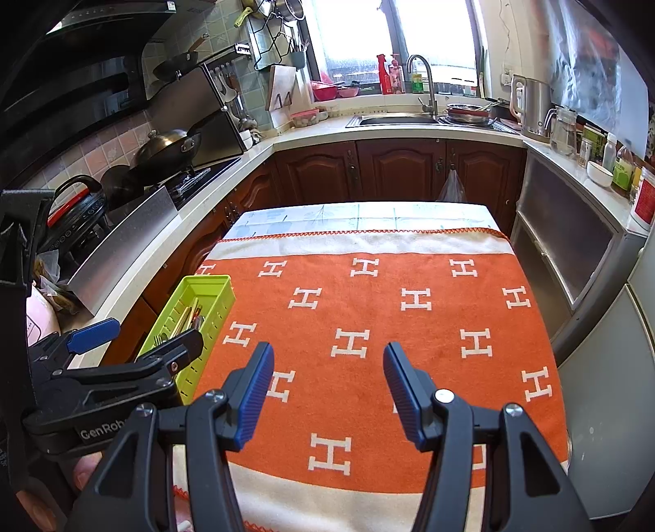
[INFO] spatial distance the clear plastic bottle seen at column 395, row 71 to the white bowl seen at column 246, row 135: 94.7 centimetres
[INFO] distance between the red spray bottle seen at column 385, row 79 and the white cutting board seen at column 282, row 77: 59.8 centimetres
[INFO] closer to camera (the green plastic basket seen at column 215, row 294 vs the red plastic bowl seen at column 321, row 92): the green plastic basket
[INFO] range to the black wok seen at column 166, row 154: 59.0 centimetres
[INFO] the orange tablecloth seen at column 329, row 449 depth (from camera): 23.2 centimetres
